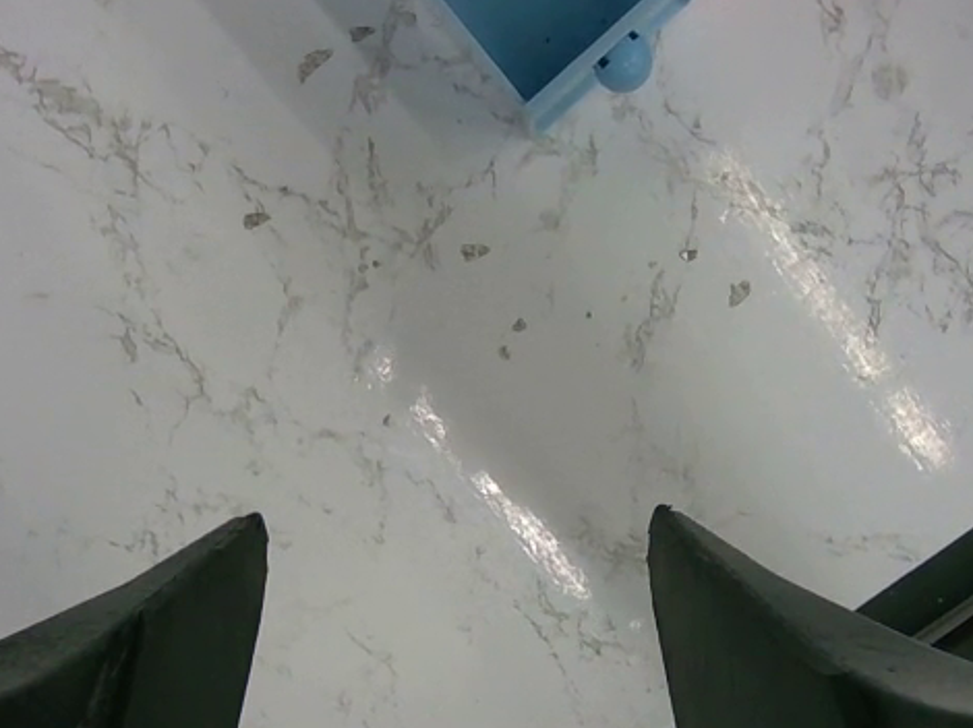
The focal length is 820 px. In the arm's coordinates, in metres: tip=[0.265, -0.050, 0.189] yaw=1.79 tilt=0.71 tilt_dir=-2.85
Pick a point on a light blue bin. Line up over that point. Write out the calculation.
Light blue bin: at (564, 5)
Spot straight below the gripper: (488, 397)
Gap right in the image ≈ 0.027 m
Gap up in the image ≈ 0.145 m
Image right, in the arm's axes = (cos(yaw), sin(yaw)) = (cos(1.79), sin(1.79)) = (-0.217, 0.976)
Image up, in the arm's axes = (-sin(yaw), cos(yaw)) = (-0.976, -0.217)
Move = gap right × image right + gap up × image up = 0.027 × (-0.217, 0.976) + 0.145 × (-0.976, -0.217) = (-0.147, -0.005) m
Target = tip + move = (0.265, -0.050) + (-0.147, -0.005) = (0.118, -0.055) m
Length of the move = √((-0.147)² + (-0.005)²) = 0.147 m
Already lined up (within 0.02 m)? 0.147 ≥ 0.02, so no
